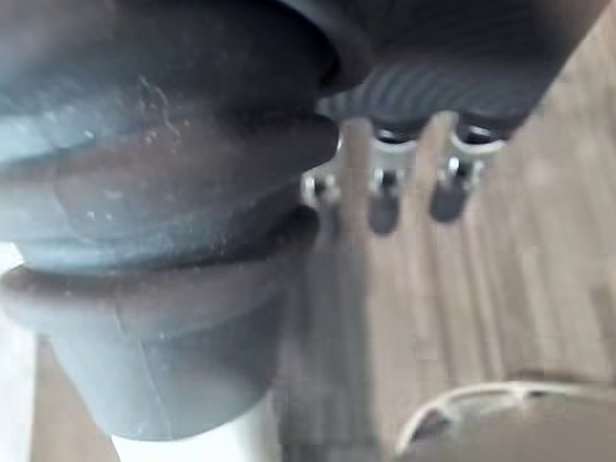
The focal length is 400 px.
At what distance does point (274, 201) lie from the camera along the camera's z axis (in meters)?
0.064

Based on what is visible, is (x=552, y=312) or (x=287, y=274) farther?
(x=552, y=312)

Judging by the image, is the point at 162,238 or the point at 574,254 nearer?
the point at 162,238

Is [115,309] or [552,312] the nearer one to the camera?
[115,309]

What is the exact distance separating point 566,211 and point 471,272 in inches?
5.83

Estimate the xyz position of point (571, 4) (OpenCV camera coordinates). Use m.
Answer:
(0.048, -0.041, 0.071)

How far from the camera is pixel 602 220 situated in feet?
1.630

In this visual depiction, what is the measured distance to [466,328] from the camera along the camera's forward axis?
0.533 m

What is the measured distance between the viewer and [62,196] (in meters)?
0.054

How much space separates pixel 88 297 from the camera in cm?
6.1

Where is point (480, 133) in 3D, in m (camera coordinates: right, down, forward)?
(0.054, -0.030, 0.123)

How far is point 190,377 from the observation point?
6.9 centimetres

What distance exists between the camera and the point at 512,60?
78 millimetres

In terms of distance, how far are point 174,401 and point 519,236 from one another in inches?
22.05

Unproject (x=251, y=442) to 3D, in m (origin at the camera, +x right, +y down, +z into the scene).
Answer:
(-0.011, 0.041, 0.077)

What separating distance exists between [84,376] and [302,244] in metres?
0.042

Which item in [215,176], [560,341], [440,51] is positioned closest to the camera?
[215,176]

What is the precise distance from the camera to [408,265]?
58.6 cm

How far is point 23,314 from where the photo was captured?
0.211 ft

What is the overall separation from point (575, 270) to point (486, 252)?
0.112 metres

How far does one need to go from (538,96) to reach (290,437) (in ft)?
2.033

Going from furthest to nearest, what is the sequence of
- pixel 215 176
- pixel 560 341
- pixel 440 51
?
pixel 560 341
pixel 440 51
pixel 215 176

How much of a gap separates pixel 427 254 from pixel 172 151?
0.562 m
